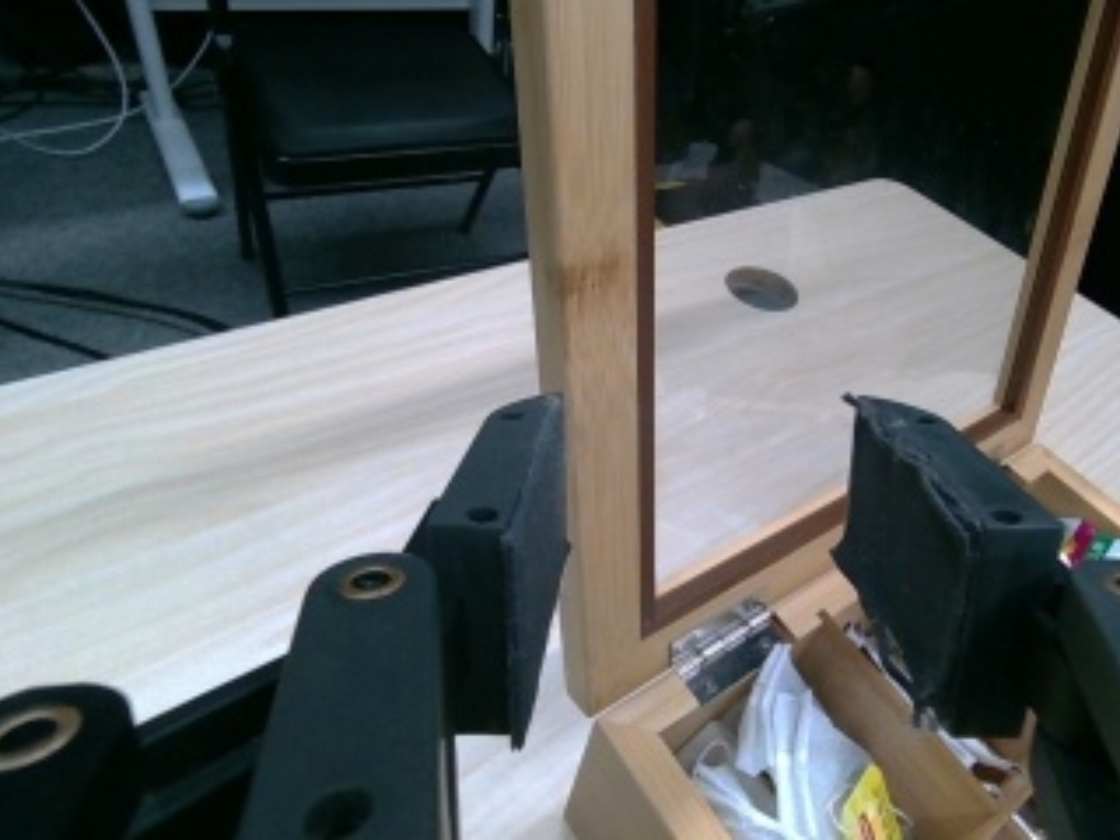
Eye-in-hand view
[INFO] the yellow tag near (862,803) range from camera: 0.206 m
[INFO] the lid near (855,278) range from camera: 0.214 m
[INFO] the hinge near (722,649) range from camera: 0.221 m
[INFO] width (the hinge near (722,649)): 0.017 m
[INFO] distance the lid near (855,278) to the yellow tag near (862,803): 0.145 m
